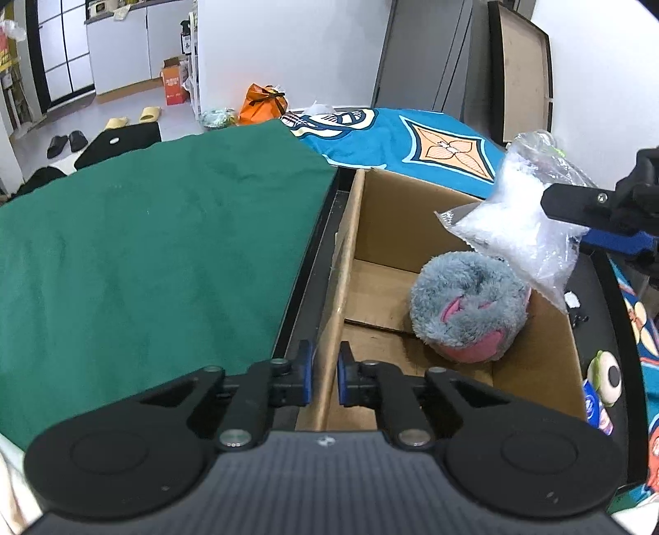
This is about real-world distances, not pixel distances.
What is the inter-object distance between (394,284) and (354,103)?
1472 mm

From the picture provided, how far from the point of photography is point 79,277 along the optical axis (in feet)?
0.764

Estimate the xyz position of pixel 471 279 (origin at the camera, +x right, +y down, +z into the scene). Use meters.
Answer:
(0.095, 0.003, 0.182)

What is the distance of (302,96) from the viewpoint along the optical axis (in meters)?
1.274

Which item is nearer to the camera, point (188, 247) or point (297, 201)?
point (188, 247)

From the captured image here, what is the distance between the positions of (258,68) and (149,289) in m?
1.274

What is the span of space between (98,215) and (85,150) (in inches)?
31.23

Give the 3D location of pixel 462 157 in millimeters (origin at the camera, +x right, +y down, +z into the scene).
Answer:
(226, -192, 440)

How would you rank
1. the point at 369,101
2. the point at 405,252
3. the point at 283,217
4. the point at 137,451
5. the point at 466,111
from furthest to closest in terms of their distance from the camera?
the point at 369,101, the point at 466,111, the point at 283,217, the point at 405,252, the point at 137,451

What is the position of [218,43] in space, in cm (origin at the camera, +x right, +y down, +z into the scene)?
(-44.4, -97.6, 96.5)

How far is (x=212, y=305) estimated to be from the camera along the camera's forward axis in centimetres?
23.3

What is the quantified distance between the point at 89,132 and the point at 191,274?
1850 mm

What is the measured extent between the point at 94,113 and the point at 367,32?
5.931 feet

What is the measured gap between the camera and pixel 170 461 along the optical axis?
4.7 cm

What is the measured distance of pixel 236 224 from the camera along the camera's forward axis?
0.295 meters

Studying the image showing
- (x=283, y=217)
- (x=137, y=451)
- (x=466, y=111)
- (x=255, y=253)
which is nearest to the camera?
(x=137, y=451)

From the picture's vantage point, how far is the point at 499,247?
129 mm

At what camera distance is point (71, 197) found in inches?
11.76

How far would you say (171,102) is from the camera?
4.684 ft

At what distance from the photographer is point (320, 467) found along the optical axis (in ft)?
0.167

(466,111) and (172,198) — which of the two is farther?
(466,111)

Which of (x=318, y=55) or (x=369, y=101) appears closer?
(x=318, y=55)

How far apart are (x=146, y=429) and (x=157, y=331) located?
183mm
